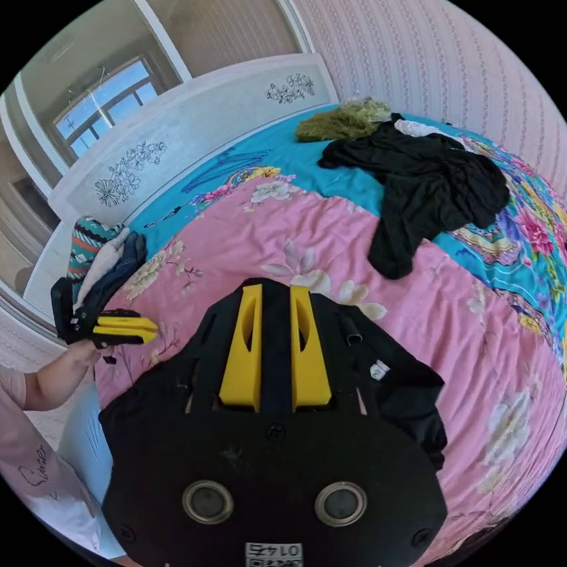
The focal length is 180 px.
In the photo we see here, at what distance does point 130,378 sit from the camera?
27.1 cm

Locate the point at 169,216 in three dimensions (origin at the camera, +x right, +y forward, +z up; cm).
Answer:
(-44.3, 61.7, 26.3)

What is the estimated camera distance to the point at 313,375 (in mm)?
65

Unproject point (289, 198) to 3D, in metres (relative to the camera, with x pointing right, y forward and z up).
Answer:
(0.016, 0.412, 0.201)

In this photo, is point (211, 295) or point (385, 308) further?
point (211, 295)

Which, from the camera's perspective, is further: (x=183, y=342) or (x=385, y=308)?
(x=183, y=342)

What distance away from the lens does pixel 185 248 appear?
1.414ft

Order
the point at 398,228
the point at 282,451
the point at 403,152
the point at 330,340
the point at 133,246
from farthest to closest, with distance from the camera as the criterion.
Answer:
the point at 133,246
the point at 403,152
the point at 398,228
the point at 330,340
the point at 282,451

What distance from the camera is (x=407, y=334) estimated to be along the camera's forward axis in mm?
194

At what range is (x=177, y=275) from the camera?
387 mm

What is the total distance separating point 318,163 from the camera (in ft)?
1.601

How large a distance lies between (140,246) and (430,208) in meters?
0.792

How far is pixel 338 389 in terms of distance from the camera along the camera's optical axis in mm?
60

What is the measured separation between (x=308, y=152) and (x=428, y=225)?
0.506 meters

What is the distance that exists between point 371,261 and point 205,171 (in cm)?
86.1

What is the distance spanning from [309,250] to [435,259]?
20.9 centimetres

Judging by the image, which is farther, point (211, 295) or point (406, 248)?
point (211, 295)

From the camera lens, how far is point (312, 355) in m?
0.073

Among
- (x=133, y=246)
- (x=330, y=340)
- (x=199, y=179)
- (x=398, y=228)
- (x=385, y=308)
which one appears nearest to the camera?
(x=330, y=340)

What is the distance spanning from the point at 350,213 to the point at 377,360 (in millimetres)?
265

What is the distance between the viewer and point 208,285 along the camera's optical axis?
333mm

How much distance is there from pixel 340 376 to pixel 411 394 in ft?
0.527

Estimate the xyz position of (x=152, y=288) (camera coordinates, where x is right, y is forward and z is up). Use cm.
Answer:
(-33.1, 39.6, -1.1)
